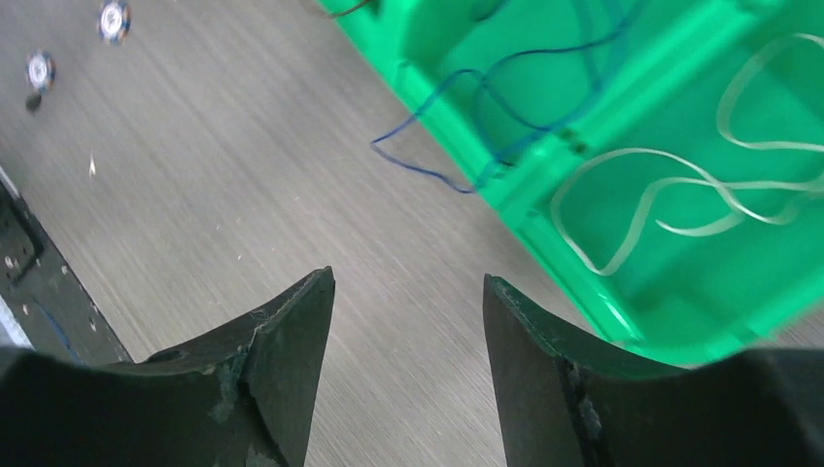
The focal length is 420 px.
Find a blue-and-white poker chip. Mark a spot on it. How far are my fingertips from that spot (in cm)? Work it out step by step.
Where the fingertips would meet: pixel (405, 282), depth ~ 14.9 cm
Blue-and-white poker chip: pixel (41, 62), depth ~ 43.1 cm
Forward = object depth - fingertip depth = 43.1 - 14.9 = 28.2 cm
Right of the fingertips ~ -38.3 cm
Down from the fingertips ~ -19.5 cm
Total distance = sqrt(forward**2 + right**2 + down**2) = sqrt(28.2**2 + (-38.3)**2 + (-19.5)**2) = 51.4 cm
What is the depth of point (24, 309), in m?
0.460
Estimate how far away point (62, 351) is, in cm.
44.6
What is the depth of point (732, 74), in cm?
24.7
